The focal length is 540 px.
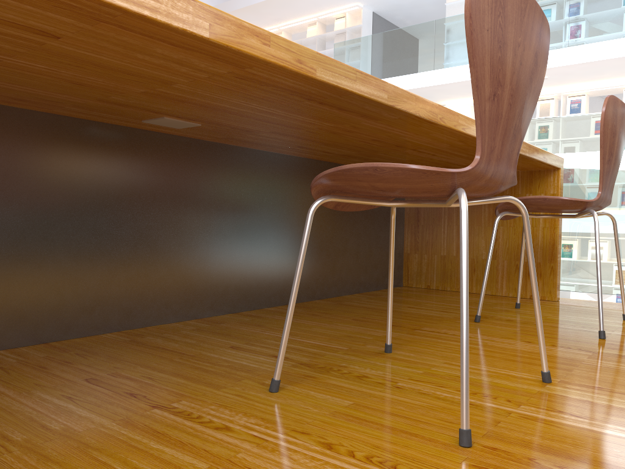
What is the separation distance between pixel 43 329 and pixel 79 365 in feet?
0.83

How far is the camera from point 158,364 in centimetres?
114

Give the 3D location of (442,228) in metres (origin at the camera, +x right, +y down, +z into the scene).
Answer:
(0.62, -0.03, 2.59)

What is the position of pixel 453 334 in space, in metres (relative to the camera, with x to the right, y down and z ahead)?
(0.40, 0.28, 1.53)

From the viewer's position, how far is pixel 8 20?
70cm

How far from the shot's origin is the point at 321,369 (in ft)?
3.73

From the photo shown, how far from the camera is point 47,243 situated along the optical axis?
1310 mm

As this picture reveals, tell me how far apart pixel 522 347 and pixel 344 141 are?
77cm

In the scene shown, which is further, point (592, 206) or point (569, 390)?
point (592, 206)

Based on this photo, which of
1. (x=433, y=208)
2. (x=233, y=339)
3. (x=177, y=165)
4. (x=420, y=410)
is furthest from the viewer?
(x=433, y=208)

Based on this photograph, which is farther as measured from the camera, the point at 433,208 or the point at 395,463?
the point at 433,208

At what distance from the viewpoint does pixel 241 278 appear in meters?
1.83

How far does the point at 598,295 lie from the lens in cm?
154

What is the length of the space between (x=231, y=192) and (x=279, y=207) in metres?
0.24

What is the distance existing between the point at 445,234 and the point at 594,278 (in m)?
0.66

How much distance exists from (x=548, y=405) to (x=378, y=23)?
10470mm

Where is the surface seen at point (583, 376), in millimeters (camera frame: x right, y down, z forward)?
(562, 295, 1123)

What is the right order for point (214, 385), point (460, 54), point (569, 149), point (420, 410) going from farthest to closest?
1. point (460, 54)
2. point (569, 149)
3. point (214, 385)
4. point (420, 410)

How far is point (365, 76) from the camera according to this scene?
3.51ft

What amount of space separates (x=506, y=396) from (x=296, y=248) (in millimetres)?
1175

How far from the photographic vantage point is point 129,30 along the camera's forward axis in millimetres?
725

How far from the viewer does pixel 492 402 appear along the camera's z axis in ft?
3.10

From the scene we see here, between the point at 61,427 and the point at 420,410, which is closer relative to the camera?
the point at 61,427
